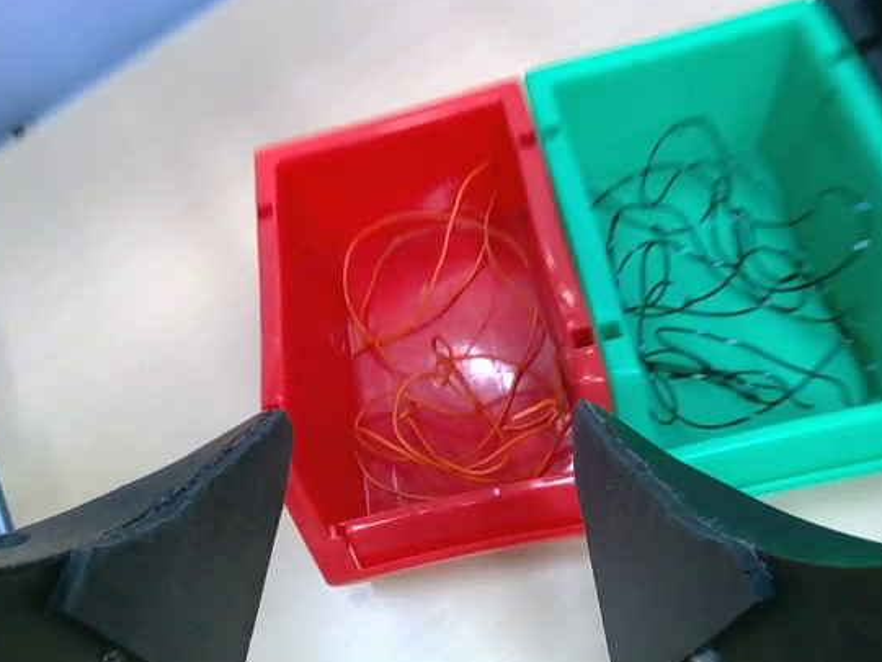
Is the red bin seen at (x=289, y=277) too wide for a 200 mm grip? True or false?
false
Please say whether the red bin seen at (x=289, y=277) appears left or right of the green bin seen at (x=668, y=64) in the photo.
left
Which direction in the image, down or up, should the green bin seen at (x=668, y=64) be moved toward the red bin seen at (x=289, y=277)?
down
